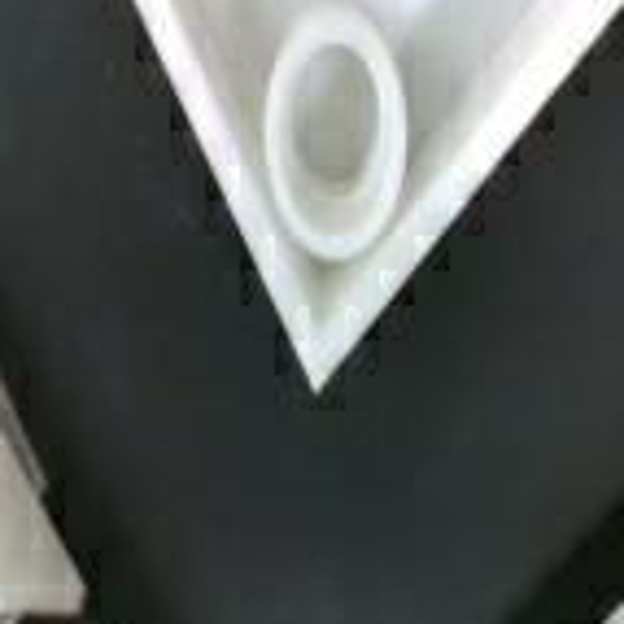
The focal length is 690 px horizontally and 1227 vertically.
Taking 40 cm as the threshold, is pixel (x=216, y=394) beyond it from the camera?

No

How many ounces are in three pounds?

There are 48 ounces in three pounds.

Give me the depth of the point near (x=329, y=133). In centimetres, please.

18.3 cm

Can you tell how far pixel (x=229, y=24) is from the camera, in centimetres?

18.0 cm

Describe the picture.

A blurry close-up shows the corner of a white tray with a white ring-shaped object inside, on a dark surface, with pale objects partly visible at the lower edges.

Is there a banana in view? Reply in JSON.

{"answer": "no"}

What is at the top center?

It is a white ring-shaped or tube-like object sitting in the corner of a white tray.

